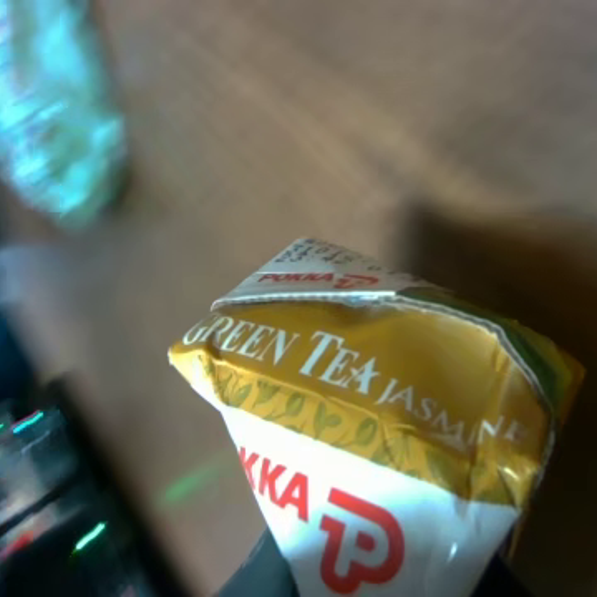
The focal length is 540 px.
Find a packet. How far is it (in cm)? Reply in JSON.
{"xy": [390, 397], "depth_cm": 6.5}
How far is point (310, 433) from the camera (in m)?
0.064
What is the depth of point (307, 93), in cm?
12.8
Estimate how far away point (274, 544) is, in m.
0.067
